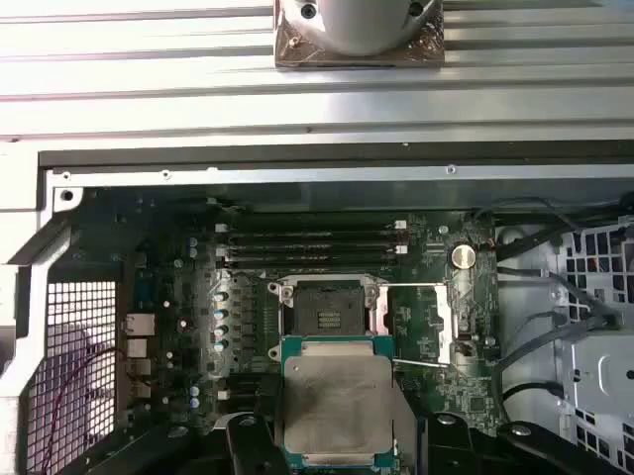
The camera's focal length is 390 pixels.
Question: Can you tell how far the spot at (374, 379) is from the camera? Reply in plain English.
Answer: The depth is 15.5 centimeters.

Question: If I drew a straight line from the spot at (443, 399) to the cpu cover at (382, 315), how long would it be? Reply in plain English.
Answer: They're about 8.8 centimeters apart.

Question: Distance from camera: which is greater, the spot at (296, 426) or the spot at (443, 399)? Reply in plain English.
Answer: Looks like the spot at (443, 399).

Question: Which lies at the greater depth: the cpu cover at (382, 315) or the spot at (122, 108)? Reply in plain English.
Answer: the spot at (122, 108)

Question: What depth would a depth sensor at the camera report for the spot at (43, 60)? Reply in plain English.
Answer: About 37.6 centimeters.

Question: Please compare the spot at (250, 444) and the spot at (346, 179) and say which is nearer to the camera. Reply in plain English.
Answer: I'd say the spot at (250, 444).

